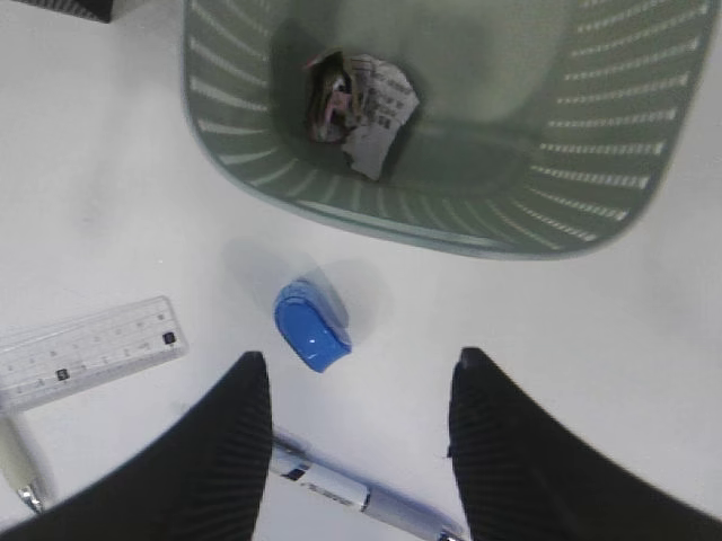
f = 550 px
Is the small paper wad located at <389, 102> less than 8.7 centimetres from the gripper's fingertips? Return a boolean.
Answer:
False
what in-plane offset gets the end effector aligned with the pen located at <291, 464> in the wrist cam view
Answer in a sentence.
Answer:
Jog 3.0 centimetres to the left and 12.8 centimetres down.
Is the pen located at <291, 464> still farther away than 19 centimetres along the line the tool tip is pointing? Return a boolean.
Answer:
False
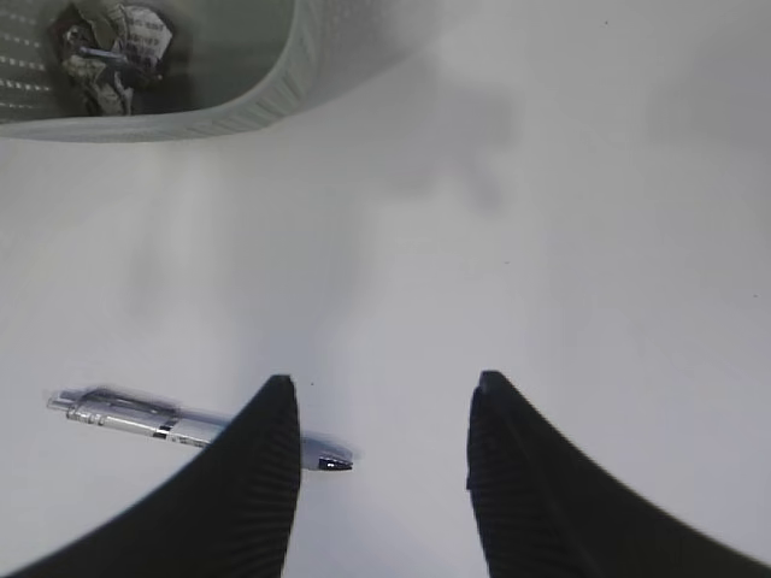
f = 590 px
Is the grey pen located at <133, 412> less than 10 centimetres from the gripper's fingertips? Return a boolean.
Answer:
False
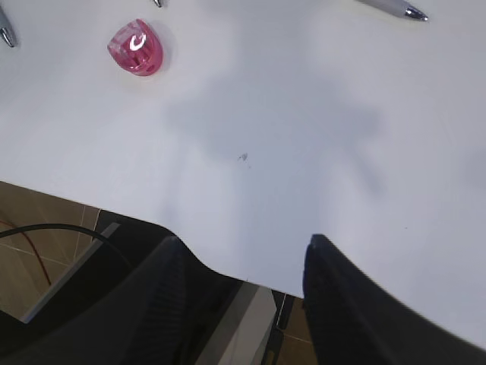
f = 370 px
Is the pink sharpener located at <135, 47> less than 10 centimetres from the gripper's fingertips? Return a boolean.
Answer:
False
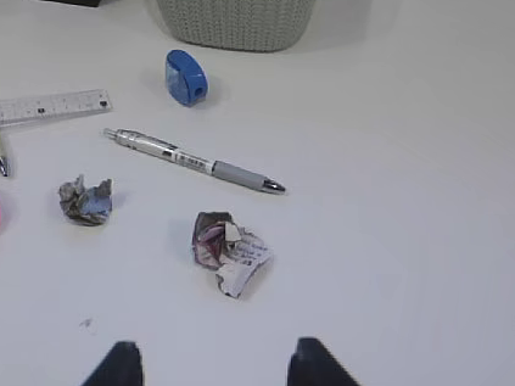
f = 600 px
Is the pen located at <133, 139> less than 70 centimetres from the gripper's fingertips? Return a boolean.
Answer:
True
